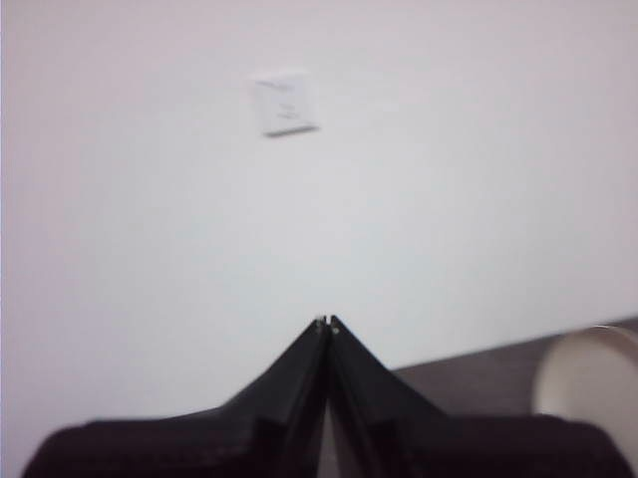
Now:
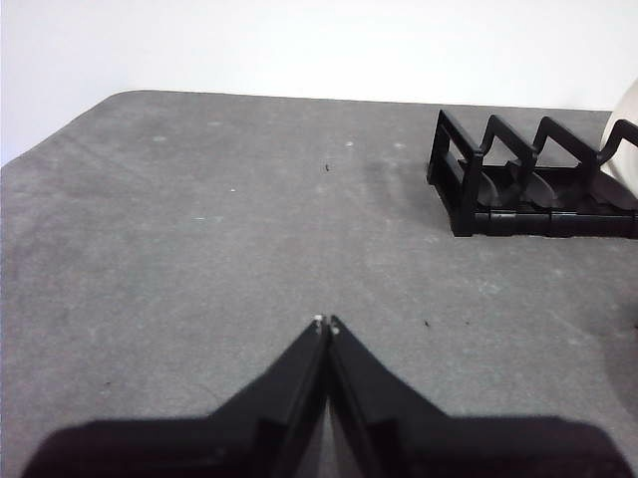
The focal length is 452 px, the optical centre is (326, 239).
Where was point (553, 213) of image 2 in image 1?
out of view
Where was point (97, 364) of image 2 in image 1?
out of view
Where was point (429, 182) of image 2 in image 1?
out of view
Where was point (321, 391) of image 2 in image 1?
on the gripper
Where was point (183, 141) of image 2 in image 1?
out of view
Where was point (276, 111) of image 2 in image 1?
hidden
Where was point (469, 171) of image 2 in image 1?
out of view
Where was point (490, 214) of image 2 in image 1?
out of view
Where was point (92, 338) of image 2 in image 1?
out of view
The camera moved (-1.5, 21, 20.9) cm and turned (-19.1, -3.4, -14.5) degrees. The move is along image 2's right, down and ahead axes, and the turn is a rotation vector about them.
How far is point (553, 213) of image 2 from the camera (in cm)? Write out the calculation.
In image 1: out of view, so can't triangulate
Depth ≈ 40.0 cm
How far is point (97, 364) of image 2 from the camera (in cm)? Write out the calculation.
In image 1: out of view, so can't triangulate
Depth ≈ 26.5 cm
